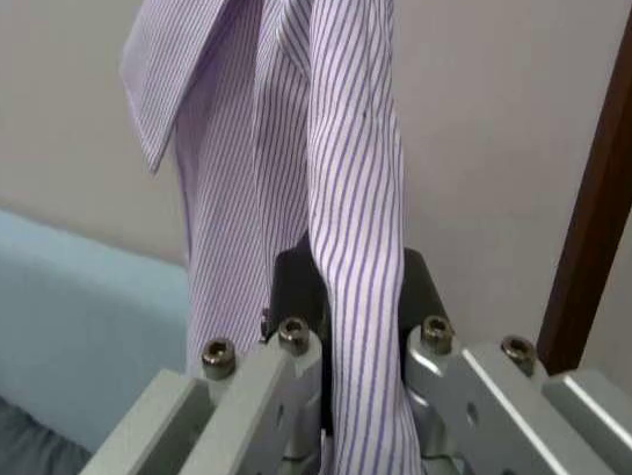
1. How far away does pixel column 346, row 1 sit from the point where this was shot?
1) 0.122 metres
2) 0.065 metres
1
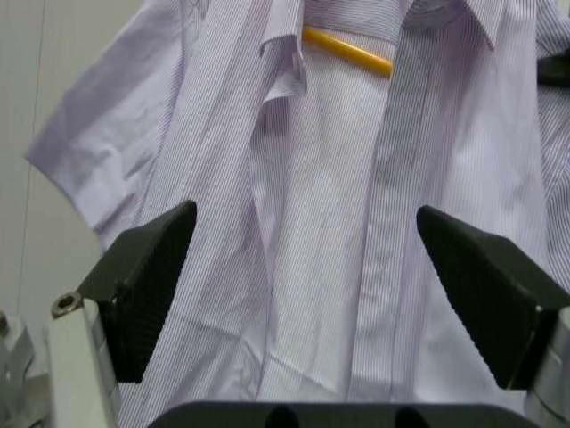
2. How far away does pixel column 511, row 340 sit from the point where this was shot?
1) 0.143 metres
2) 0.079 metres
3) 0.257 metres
2
